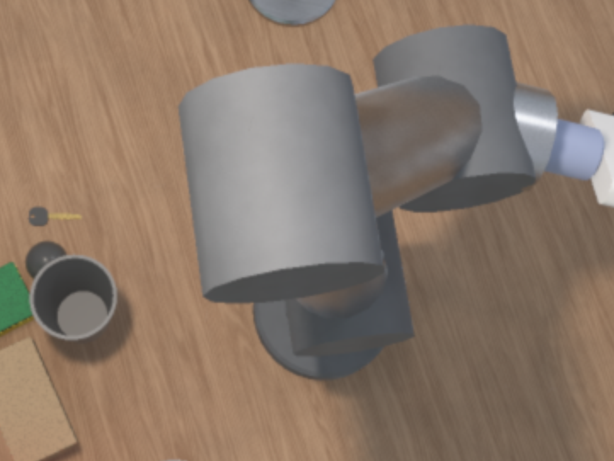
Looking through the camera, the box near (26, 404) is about 1.151 m away.
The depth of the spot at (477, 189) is 0.924 m.
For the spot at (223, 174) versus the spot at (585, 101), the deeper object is the spot at (585, 101).
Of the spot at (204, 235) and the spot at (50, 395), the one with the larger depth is the spot at (50, 395).
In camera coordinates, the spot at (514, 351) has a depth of 1.255 m.
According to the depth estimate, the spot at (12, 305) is 1.183 m from the camera.
